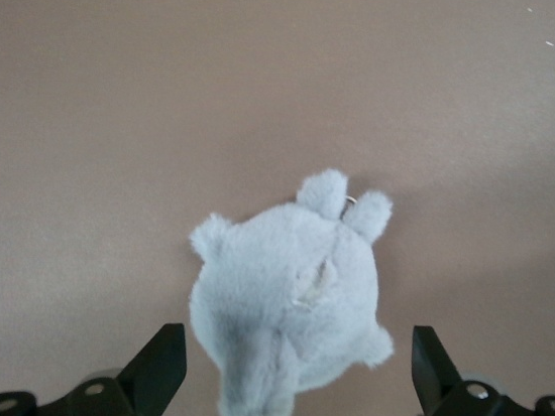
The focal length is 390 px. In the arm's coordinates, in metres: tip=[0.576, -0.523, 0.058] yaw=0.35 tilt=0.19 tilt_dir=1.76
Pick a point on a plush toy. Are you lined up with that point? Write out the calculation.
Plush toy: pixel (285, 296)
Going straight down, the gripper lands at: (298, 348)
Gap right in the picture ≈ -0.005 m
Gap up in the picture ≈ 0.023 m
Picture right, in the arm's axes = (cos(yaw), sin(yaw)) = (cos(0.35), sin(0.35)) = (0.939, 0.343)
Picture up, in the arm's axes = (-sin(yaw), cos(yaw)) = (-0.343, 0.939)
Move = gap right · picture right + gap up · picture up = -0.005 · (0.939, 0.343) + 0.023 · (-0.343, 0.939) = (-0.013, 0.020) m
Goal = tip + move = (0.576, -0.523) + (-0.013, 0.020) = (0.563, -0.503) m
Length of the move = √((-0.013)² + 0.020²) = 0.024 m
Lined up (within 0.02 m)? 0.024 ≥ 0.02, so no
